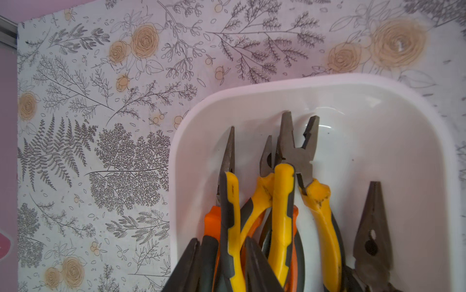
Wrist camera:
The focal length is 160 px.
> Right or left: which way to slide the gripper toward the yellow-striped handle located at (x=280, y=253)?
right
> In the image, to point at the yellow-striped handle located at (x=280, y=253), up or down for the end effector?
down
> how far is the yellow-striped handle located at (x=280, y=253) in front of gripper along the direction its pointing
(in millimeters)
about 9 millimetres
